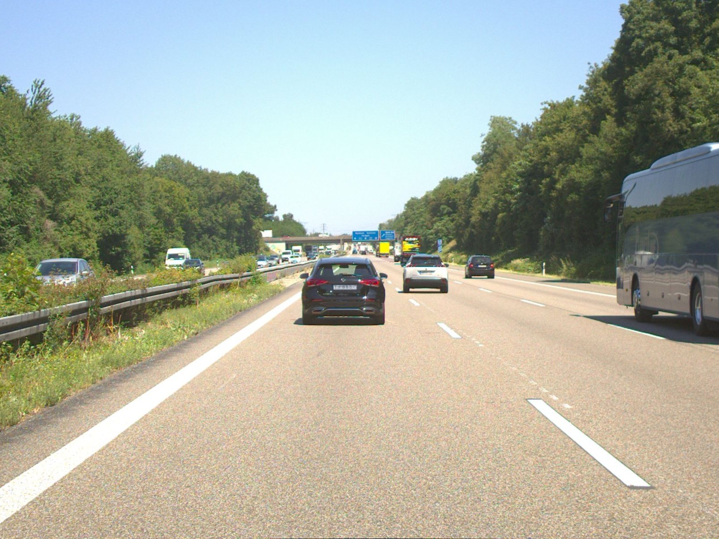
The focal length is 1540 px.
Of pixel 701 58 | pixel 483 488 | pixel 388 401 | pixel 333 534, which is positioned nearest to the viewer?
pixel 333 534

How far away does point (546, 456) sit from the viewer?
11644 millimetres

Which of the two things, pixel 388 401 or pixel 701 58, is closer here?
pixel 388 401

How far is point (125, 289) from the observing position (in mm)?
27801

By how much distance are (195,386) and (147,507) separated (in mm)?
8421

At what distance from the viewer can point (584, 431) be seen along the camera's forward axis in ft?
43.4

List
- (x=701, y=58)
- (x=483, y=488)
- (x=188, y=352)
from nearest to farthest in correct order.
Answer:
(x=483, y=488) < (x=188, y=352) < (x=701, y=58)

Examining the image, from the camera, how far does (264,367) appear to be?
20.3m

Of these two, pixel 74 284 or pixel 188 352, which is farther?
pixel 74 284

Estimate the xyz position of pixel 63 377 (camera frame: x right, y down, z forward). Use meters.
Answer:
(-3.21, 1.16, 16.68)

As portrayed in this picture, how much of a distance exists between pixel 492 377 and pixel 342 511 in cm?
988

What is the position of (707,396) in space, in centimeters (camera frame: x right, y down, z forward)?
(374, 135, 1650)

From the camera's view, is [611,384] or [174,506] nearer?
[174,506]

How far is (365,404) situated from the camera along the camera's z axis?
1559 cm

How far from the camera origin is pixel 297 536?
27.2 ft

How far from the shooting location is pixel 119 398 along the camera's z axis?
52.5 feet

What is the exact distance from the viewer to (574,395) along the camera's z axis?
16.5 meters

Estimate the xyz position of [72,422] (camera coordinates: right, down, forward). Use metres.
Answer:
(-2.57, 1.36, 13.82)

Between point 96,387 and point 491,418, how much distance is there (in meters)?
5.16

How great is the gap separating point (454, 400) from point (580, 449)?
390 cm

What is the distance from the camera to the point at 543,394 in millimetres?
16690

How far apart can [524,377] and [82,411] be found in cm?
617

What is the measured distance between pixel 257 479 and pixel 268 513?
1425mm
